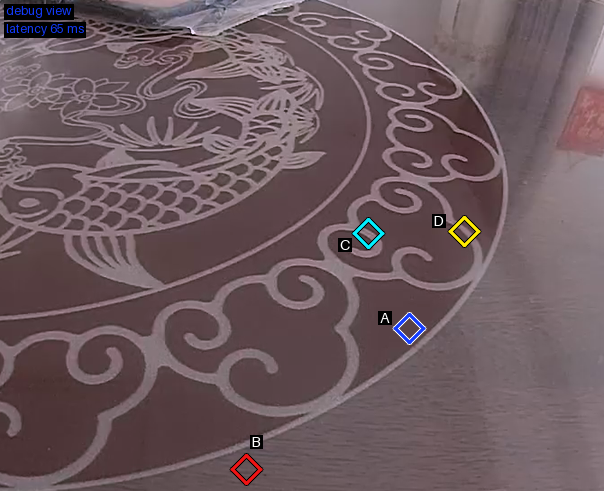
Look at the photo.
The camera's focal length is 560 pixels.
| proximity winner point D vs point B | point B |
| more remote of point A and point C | point C |
